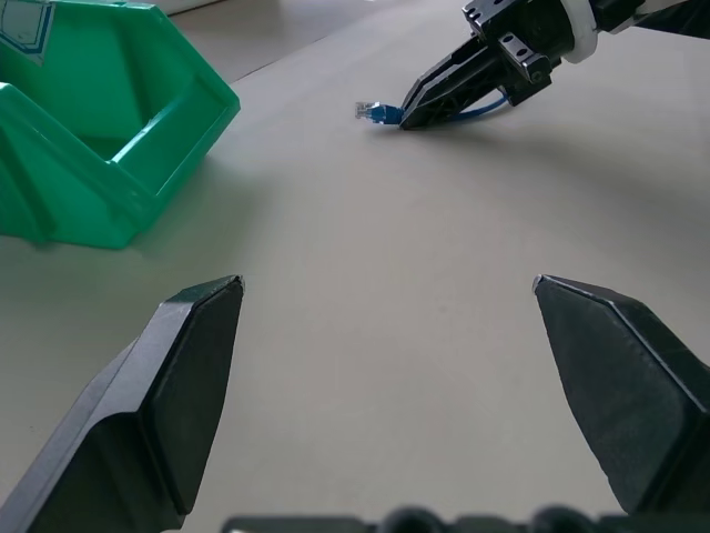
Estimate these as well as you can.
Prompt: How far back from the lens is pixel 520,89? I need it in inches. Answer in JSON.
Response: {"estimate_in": 11.2}

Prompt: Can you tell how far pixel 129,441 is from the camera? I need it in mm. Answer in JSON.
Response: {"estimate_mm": 60}

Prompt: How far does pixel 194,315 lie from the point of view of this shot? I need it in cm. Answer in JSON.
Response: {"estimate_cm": 7.5}

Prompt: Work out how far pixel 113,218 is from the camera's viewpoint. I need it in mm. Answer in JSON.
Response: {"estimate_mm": 204}

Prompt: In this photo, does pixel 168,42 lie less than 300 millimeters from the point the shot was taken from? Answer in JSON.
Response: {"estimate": true}

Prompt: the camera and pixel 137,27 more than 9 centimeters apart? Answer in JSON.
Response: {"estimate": true}

